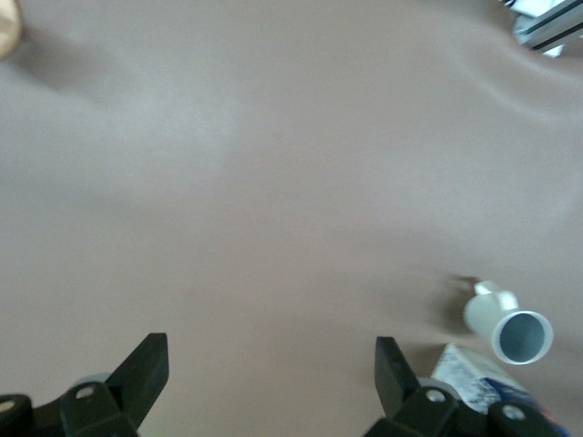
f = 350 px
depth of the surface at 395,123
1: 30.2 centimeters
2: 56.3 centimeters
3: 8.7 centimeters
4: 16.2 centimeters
2

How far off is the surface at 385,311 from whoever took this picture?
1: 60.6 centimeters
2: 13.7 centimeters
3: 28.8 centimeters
1

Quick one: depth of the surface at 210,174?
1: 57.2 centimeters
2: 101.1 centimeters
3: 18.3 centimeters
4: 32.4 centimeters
1

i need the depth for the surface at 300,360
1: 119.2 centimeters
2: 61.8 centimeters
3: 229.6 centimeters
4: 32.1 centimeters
2

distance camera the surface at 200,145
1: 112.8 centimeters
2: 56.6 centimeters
2

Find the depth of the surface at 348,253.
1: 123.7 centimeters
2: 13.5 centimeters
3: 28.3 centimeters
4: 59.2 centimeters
4

